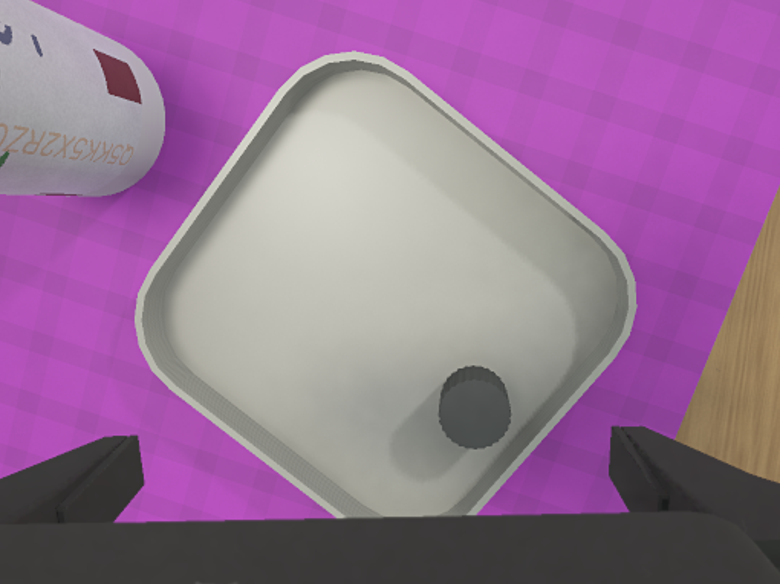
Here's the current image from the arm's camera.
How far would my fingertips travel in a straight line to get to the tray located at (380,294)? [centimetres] approximately 9.4 cm
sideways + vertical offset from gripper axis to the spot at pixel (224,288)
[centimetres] left: 5.9 cm, up: 1.1 cm
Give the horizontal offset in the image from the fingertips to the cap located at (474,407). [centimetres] right: 2.6 cm
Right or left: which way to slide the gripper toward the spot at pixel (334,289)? left
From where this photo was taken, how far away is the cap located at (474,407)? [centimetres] approximately 19.3 cm
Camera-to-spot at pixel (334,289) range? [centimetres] approximately 20.8 cm
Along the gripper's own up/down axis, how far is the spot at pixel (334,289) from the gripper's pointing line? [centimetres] up: 1.1 cm
